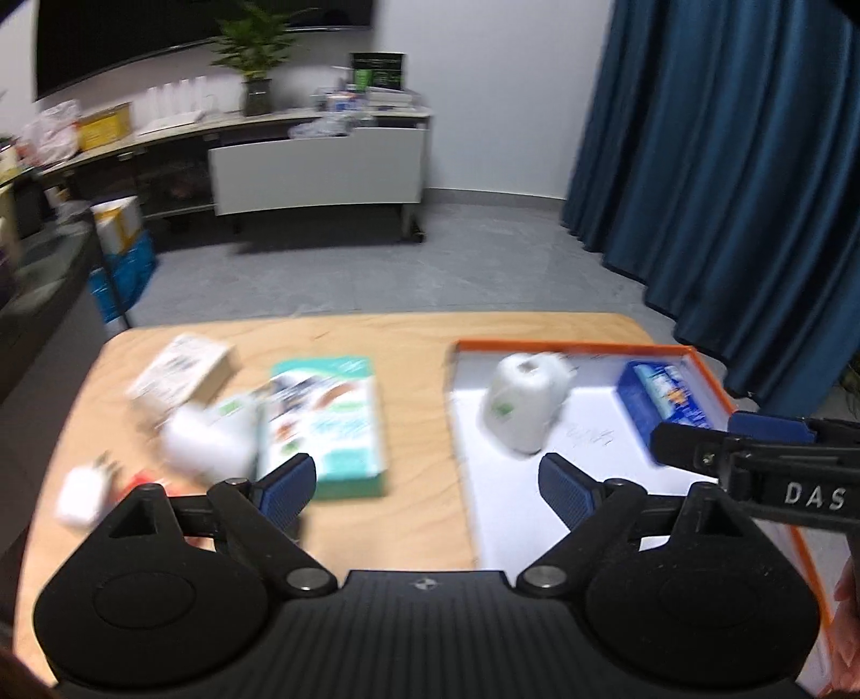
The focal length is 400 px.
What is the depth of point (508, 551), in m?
0.216
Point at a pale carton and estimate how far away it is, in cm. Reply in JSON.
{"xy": [183, 371], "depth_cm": 25.9}
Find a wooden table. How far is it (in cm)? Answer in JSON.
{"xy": [414, 344], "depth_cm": 34.5}
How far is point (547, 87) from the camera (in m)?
1.258
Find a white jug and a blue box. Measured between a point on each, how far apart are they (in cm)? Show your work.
White jug: pixel (524, 406), depth ≈ 24.2 cm
Blue box: pixel (664, 396), depth ≈ 27.7 cm
Offset in the image plane ≈ 12.7 cm
Depth offset = 27.7 - 24.2 = 3.5 cm
Straight-line distance = √(offset in the image plane² + depth offset²) = √(12.7² + 3.5²) = 13.2 cm
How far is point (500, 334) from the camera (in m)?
0.372
